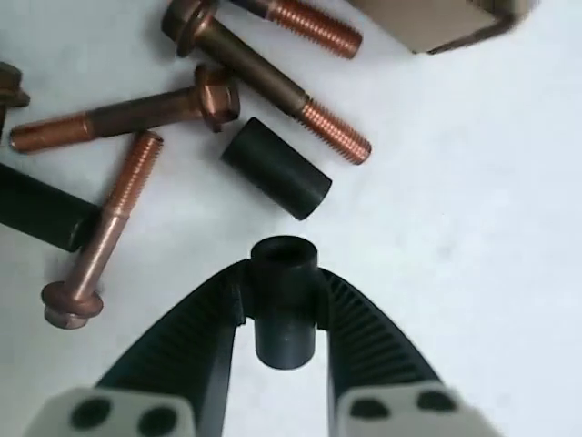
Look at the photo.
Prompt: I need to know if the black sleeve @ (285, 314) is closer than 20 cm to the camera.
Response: yes

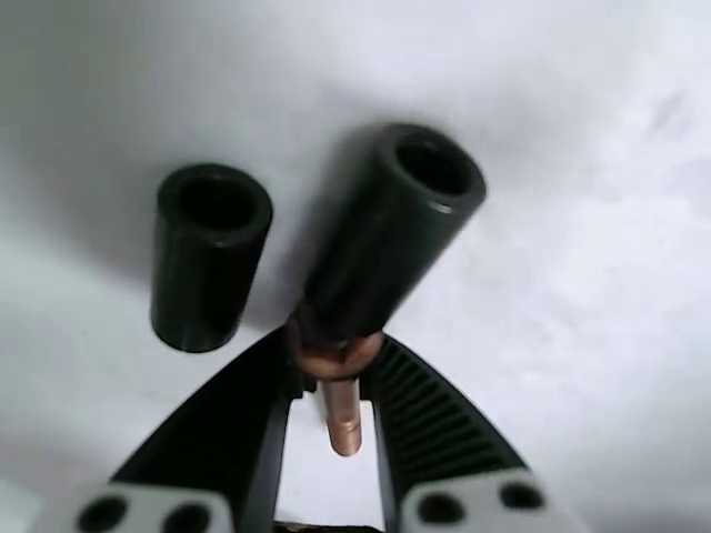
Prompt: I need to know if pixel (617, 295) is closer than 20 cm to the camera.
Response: yes

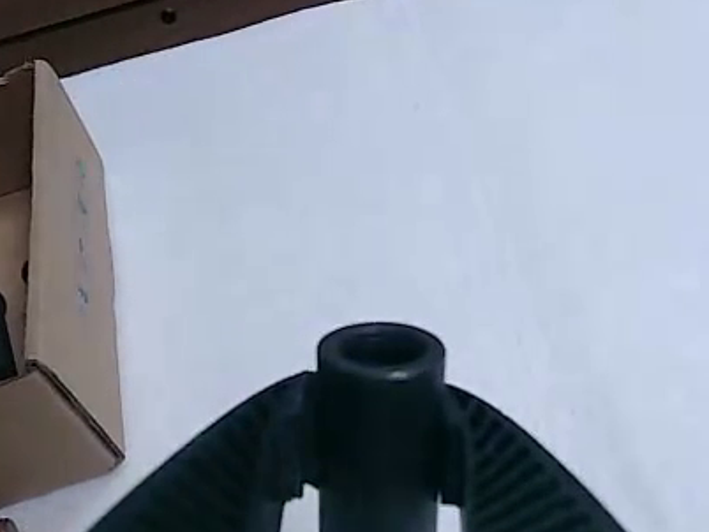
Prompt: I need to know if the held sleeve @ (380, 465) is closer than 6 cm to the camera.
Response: no

